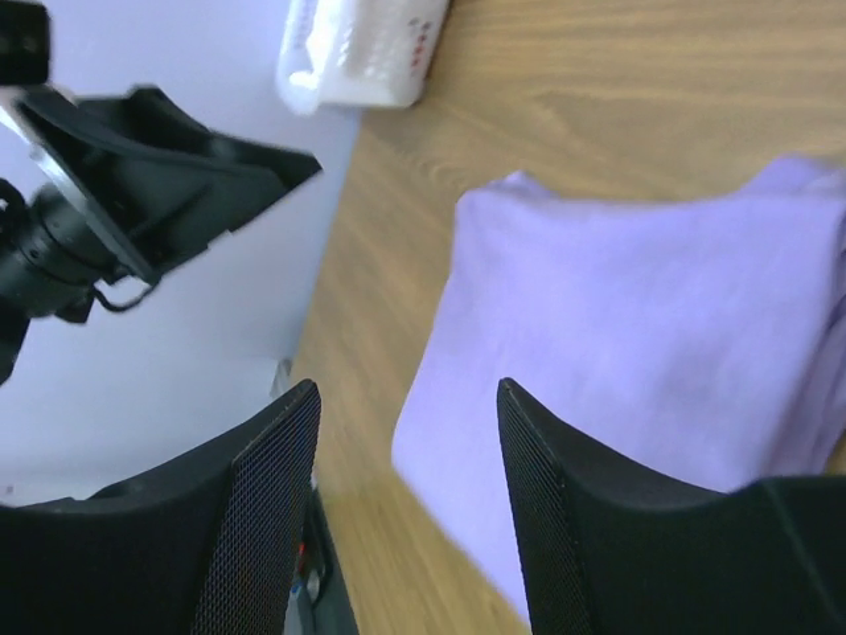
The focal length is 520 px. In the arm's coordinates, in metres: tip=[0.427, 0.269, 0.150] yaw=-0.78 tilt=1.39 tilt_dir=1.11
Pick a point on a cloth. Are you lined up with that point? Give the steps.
Cloth: at (677, 330)
Spot straight below the gripper: (676, 417)
Offset right in the image: about 0.007 m
Offset up in the image: about 0.035 m
Image right, in the arm's axes = (cos(yaw), sin(yaw)) = (cos(-0.78), sin(-0.78)) = (0.711, -0.703)
Image up, in the arm's axes = (-sin(yaw), cos(yaw)) = (0.703, 0.711)
Move = offset right * image right + offset up * image up = 0.007 * (0.711, -0.703) + 0.035 * (0.703, 0.711) = (0.030, 0.020) m
Goal = tip + move = (0.427, 0.269) + (0.030, 0.020) = (0.457, 0.289) m
Length of the move = sqrt(0.030^2 + 0.020^2) = 0.036 m
Lined up (within 0.02 m)? 0.036 >= 0.02, so no
